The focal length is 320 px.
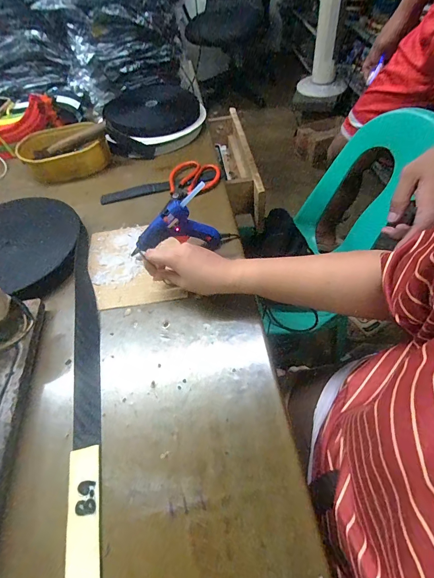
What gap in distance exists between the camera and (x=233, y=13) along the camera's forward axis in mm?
2035

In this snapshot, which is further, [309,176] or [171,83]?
[309,176]

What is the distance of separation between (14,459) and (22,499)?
0.041m

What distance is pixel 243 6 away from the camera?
6.696ft

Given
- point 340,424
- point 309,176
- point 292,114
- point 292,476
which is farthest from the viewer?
point 292,114

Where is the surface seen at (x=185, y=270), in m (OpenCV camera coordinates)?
(-0.043, -0.024, 0.420)

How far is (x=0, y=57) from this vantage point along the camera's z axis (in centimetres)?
72.8

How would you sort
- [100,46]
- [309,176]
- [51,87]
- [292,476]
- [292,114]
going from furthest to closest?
[292,114]
[309,176]
[51,87]
[100,46]
[292,476]

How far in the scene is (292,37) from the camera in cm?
228.1

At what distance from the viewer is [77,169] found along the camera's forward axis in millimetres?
660

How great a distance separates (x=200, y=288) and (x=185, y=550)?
0.915 ft

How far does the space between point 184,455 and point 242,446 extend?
6.4 cm

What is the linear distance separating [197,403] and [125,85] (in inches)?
31.03

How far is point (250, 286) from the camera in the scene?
1.373ft

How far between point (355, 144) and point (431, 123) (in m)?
0.223

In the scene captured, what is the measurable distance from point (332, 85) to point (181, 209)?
1.828 meters

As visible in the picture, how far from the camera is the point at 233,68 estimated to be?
227.3cm

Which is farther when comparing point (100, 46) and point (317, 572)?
point (100, 46)

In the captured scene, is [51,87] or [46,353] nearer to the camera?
[46,353]

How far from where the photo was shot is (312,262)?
0.406 meters

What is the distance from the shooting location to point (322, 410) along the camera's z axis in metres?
0.460

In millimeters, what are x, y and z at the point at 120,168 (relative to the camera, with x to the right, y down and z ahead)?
(-207, -257, 676)

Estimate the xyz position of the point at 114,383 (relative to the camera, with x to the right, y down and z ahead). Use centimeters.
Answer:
(-13.0, 11.9, 39.9)
